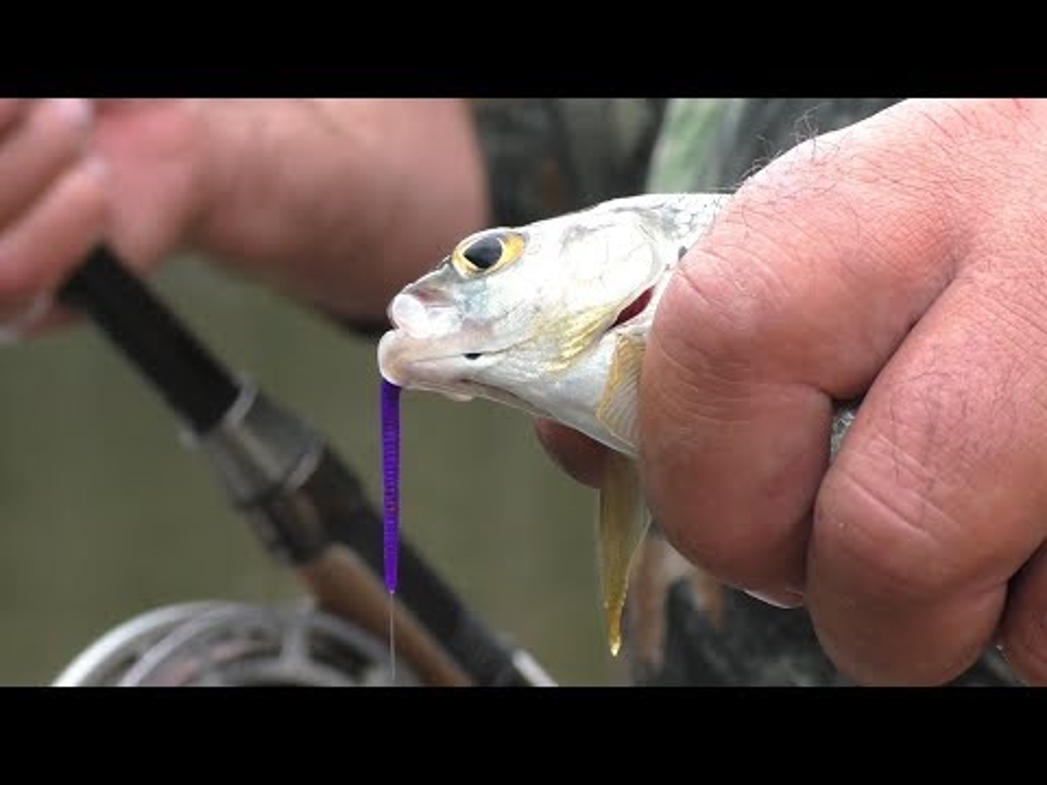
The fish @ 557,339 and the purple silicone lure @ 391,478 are 3 centimeters apart.
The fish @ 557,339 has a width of 4 centimeters.
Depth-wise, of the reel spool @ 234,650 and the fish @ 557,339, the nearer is the fish.
